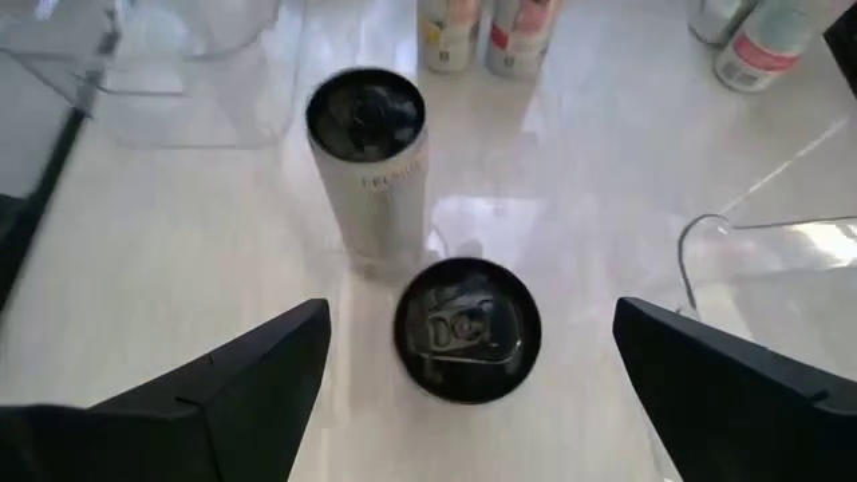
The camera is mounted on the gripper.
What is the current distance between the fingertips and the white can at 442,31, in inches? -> 12.7in
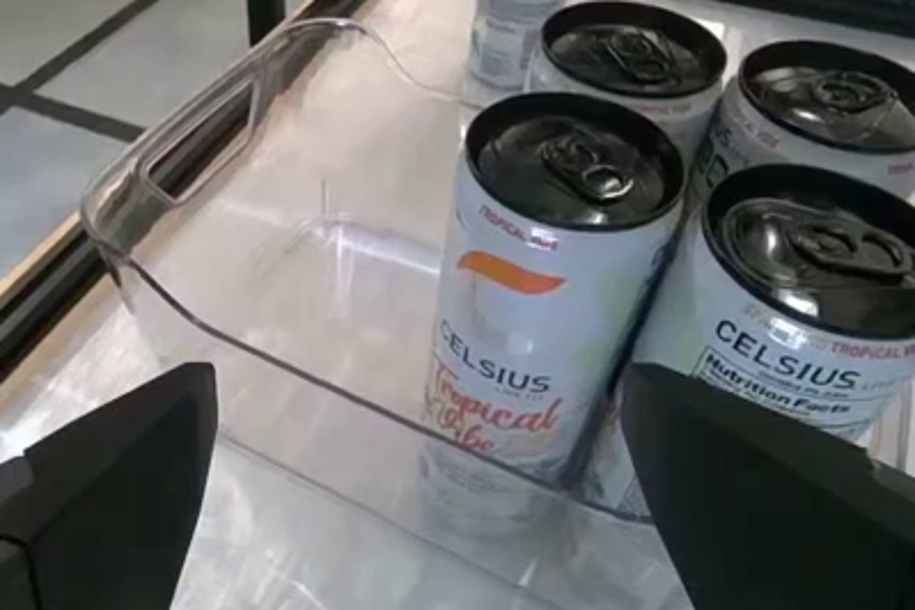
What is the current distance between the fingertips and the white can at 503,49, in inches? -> 13.2in
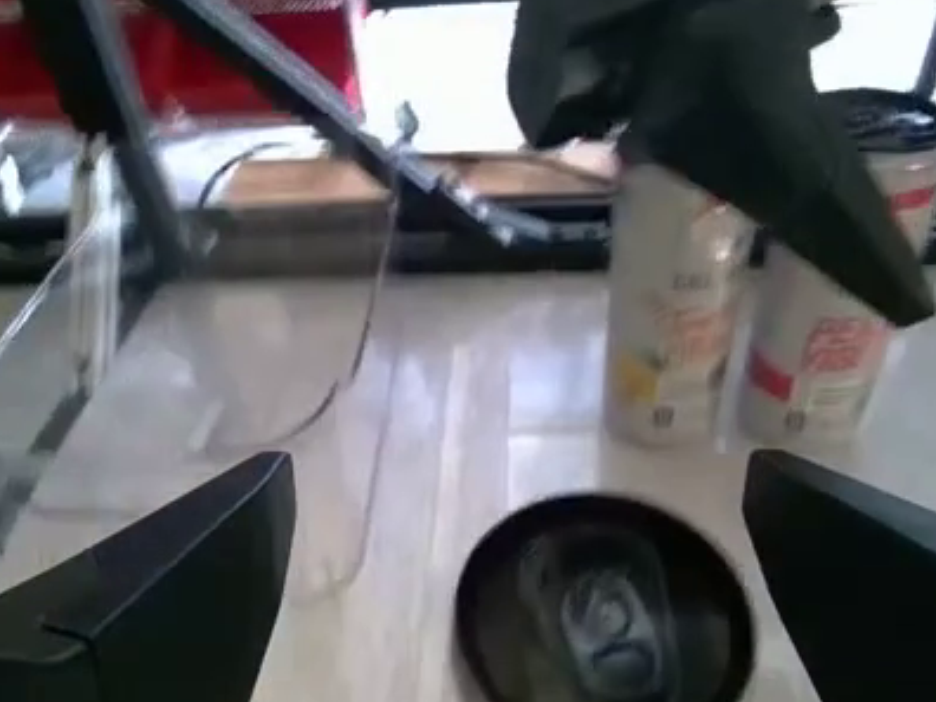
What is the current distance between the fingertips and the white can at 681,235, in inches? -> 8.2in
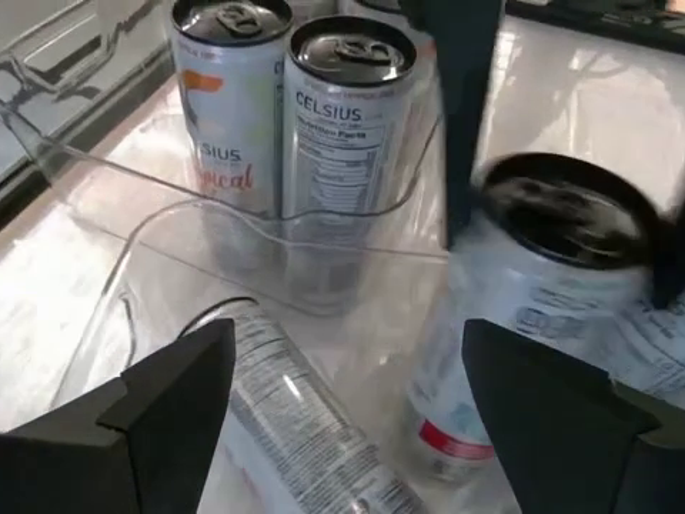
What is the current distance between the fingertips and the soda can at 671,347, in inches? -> 4.0in
